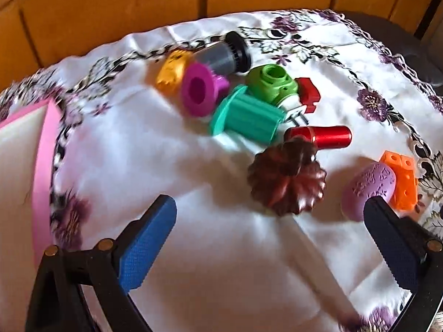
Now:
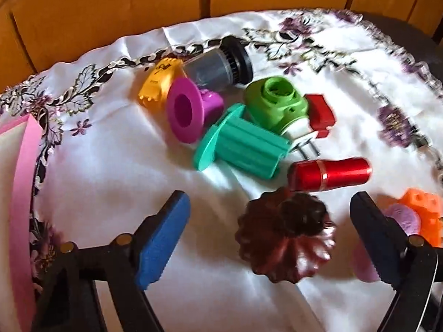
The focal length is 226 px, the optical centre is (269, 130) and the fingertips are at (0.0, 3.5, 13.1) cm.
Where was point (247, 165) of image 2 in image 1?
[251, 132]
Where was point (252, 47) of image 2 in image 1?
[248, 42]
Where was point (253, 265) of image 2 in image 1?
[262, 202]
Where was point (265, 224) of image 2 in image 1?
[270, 170]
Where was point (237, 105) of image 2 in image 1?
[241, 86]
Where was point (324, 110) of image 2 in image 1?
[311, 89]
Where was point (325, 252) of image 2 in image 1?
[319, 191]
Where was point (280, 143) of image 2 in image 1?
[278, 112]
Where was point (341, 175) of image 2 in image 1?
[327, 138]
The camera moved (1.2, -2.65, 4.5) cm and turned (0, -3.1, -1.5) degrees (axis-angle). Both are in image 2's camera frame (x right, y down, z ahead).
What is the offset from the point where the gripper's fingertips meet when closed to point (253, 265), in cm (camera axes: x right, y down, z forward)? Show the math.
Match in image 1: (262, 202)
Lens distortion: too large to triangulate
Estimated depth ≈ 11.4 cm
Right of the camera ≈ -0.9 cm
Down from the camera ≈ 7.8 cm
Offset = (right, down, depth) − fingertips = (-0.9, 7.8, 11.4) − (0.0, 3.5, 13.1) = (-0.9, 4.3, -1.7) cm
Between the fingers? no
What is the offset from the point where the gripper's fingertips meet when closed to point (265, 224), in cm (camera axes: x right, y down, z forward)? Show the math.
Match in image 1: (270, 170)
Lens distortion: too large to triangulate
Estimated depth ≈ 12.5 cm
Right of the camera ≈ -0.3 cm
Down from the camera ≈ 5.5 cm
Offset = (right, down, depth) − fingertips = (-0.3, 5.5, 12.5) − (0.0, 3.5, 13.1) = (-0.3, 2.0, -0.6) cm
Between the fingers? no
